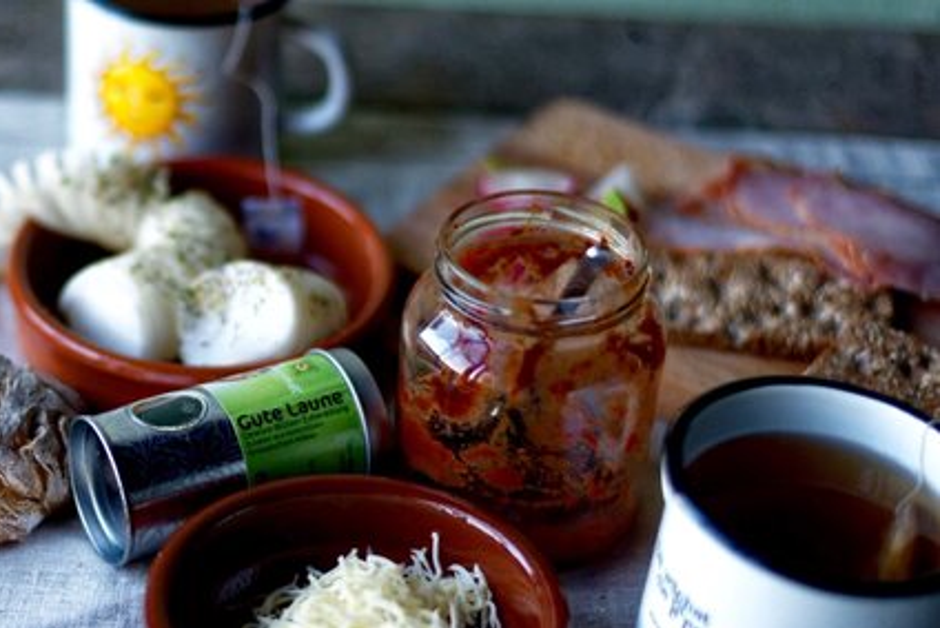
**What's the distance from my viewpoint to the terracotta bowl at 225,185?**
Around 93.9 cm.

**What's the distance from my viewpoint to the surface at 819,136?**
Around 104.5 cm.

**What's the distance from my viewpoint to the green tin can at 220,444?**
Around 78.1 cm.

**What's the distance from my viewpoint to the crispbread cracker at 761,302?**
Around 88.8 cm.

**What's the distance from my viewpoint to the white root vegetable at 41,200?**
Around 90.2 cm.

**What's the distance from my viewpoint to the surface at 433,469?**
Around 78.9 cm.

